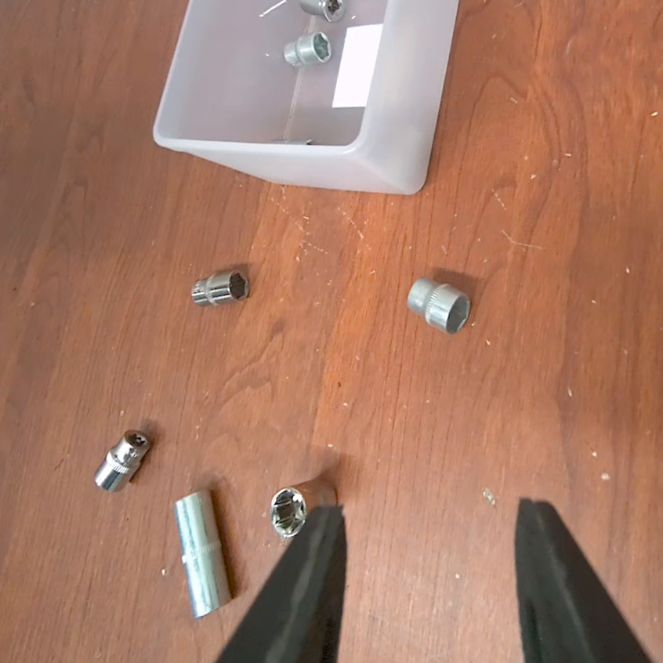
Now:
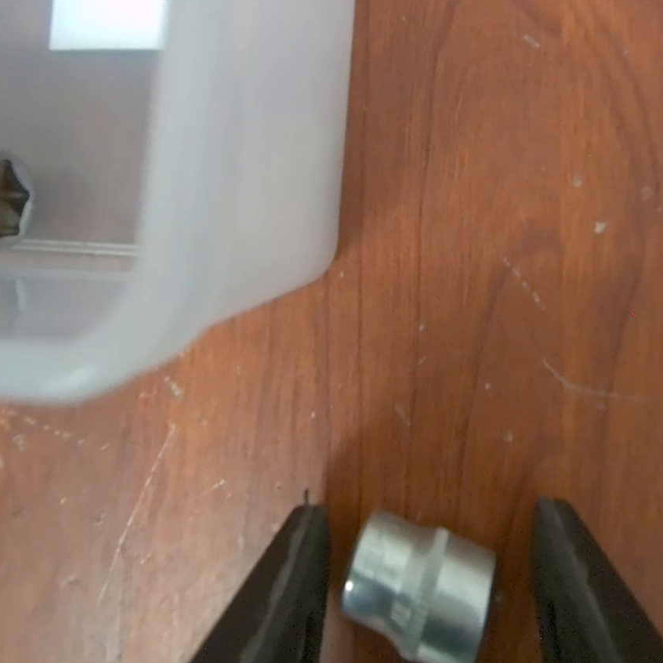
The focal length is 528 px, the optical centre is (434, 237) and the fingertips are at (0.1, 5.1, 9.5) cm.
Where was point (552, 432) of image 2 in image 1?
[503, 259]
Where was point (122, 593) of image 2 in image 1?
[335, 311]
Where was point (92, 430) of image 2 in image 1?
[330, 248]
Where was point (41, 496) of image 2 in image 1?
[310, 272]
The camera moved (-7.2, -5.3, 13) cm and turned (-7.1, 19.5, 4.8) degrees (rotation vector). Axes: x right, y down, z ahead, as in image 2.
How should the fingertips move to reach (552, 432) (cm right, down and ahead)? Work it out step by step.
Match in image 1: (503, 259)
Lens distortion: small
With the camera's turn undone = (503, 259) rotated by (7.1, -19.5, -4.8) degrees = (320, 194)
Parallax in y = 194 - 432 = -238 px
Pixels from centre = 194 - 237 = -43 px
Depth = (focal length * move down - pixels from centre * move ahead) / parallax = (528 * (-5.3) - (-43) * 13) / (-238) = (-2798.4 - (-559)) / (-238) = -2239.4 / (-238) = 9.4 cm
Right of the camera ≈ 2.1 cm
Down from the camera ≈ 3.2 cm
Offset = (right, down, depth) - fingertips = (2.1, 3.2, 9.4) - (0.1, 5.1, 9.5) = (2.0, -1.9, -0.1) cm
Would closing now pinch that exact spot? maybe
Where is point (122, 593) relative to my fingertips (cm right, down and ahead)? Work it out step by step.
Match in image 1: (335, 311)
Lens distortion: small
With the camera's turn undone = (335, 311) rotated by (7.1, -19.5, -4.8) degrees = (135, 267)
Parallax in y = 267 - 593 = -326 px
Pixels from centre = 267 - 237 = 30 px
Depth = (focal length * move down - pixels from centre * move ahead) / parallax = (528 * (-5.3) - 30 * 13) / (-326) = (-2798.4 - 390) / (-326) = -3188.4 / (-326) = 9.8 cm
Right of the camera ≈ -5.8 cm
Down from the camera ≈ 6.2 cm
Offset = (right, down, depth) - fingertips = (-5.8, 6.2, 9.8) - (0.1, 5.1, 9.5) = (-5.9, 1.1, 0.3) cm
Would closing now pinch that exact spot? no
